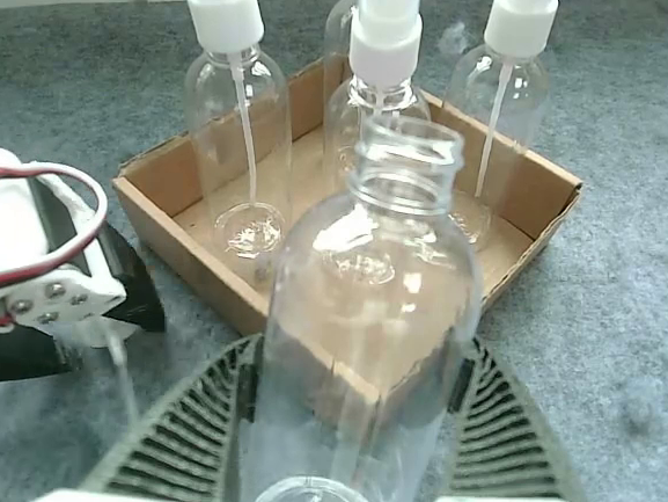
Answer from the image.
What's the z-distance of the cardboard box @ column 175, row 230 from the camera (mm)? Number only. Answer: 211
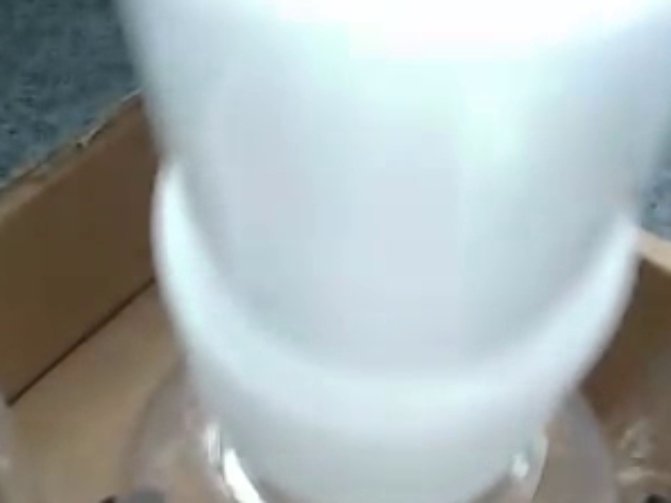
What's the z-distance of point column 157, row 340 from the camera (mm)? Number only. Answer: 193
